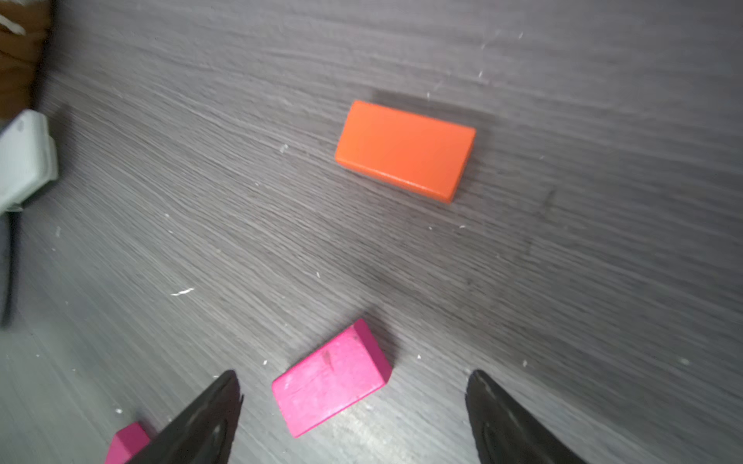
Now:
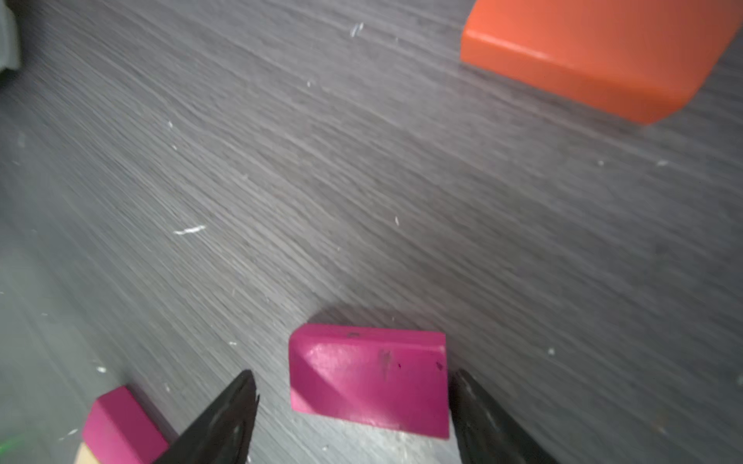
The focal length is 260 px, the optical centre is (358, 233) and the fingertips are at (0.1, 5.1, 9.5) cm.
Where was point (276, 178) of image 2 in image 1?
[239, 250]
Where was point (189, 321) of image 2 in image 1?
[185, 362]
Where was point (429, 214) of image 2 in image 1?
[337, 268]
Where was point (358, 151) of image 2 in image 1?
[290, 228]
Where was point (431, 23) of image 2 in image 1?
[327, 143]
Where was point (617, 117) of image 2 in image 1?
[432, 200]
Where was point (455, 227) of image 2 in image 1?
[353, 276]
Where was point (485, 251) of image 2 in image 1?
[373, 291]
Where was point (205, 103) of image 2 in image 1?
[190, 199]
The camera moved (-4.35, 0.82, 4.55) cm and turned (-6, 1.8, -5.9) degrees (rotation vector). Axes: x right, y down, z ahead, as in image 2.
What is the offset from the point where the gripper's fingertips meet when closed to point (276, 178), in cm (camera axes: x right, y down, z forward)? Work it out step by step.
Match in image 1: (239, 250)
Lens distortion: small
Without the rotation = (239, 250) rotated by (6, -1.8, 5.9) degrees = (229, 210)
Parallax in x = 229 - 276 = -47 px
Pixels from centre = 229 - 358 = -129 px
Depth = (focal length · move right - pixels from centre · move ahead) / parallax = (260 · (-4.35) - (-129) · 4.55) / (-47) = (-1131 - (-586.95)) / (-47) = -544.05 / (-47) = 11.6 cm
Right of the camera ≈ -3.7 cm
Down from the camera ≈ -2.3 cm
From the fingertips = (right, down, depth) - fingertips = (-3.7, -2.3, 11.6) - (0.1, 5.1, 9.5) = (-3.8, -7.4, 2.1) cm
Between the fingers? no
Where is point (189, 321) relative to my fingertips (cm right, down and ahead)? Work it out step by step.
Match in image 1: (185, 362)
Lens distortion: small
Without the rotation = (185, 362) rotated by (6, -1.8, 5.9) degrees = (170, 314)
Parallax in x = 170 - 189 = -19 px
Pixels from centre = 170 - 358 = -188 px
Depth = (focal length · move right - pixels from centre · move ahead) / parallax = (260 · (-4.35) - (-188) · 4.55) / (-19) = (-1131 - (-855.4)) / (-19) = -275.6 / (-19) = 14.5 cm
Right of the camera ≈ -9.4 cm
Down from the camera ≈ 4.5 cm
From the fingertips = (right, down, depth) - fingertips = (-9.4, 4.5, 14.5) - (0.1, 5.1, 9.5) = (-9.5, -0.6, 5.0) cm
Between the fingers? no
